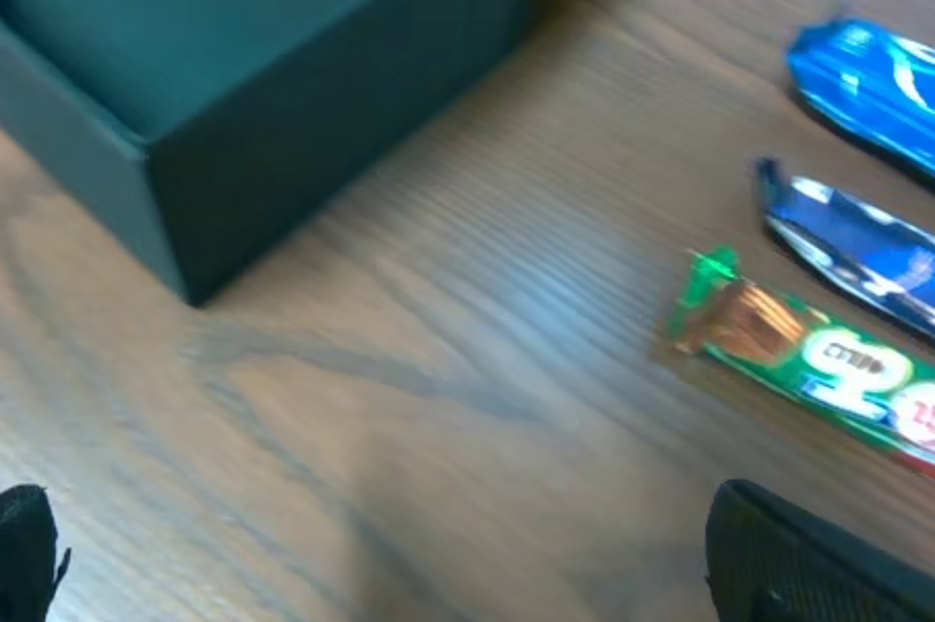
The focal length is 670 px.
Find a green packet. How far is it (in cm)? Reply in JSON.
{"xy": [876, 389], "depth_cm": 20.2}
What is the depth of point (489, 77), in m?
0.282
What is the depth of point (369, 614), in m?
0.182
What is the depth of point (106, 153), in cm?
17.0
